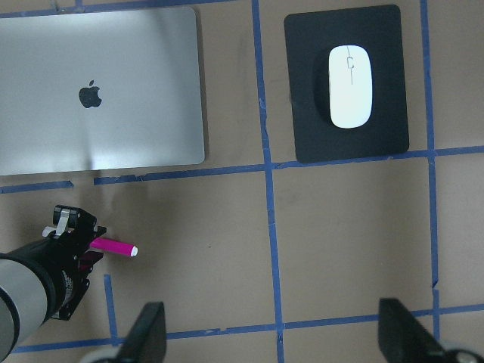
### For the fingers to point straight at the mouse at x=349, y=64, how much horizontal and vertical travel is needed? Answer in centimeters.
12.9 cm right; 18.0 cm up

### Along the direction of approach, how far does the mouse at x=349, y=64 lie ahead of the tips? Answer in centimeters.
33.7 cm

